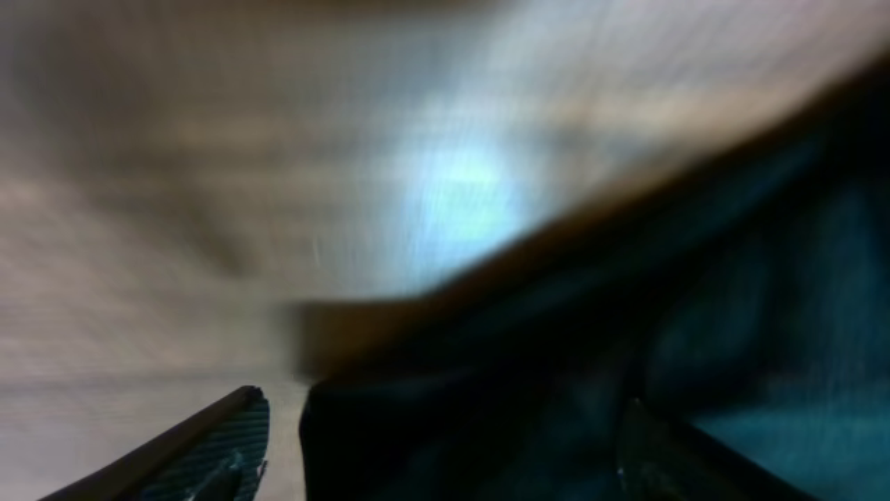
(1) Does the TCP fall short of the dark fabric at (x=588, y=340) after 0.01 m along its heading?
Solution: yes
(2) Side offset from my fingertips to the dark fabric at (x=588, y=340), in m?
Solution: 0.040 m right, approximately.
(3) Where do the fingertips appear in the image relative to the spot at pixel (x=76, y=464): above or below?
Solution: The fingertips appear above the spot at pixel (x=76, y=464) in the image.
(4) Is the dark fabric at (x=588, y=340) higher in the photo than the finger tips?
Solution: Yes.
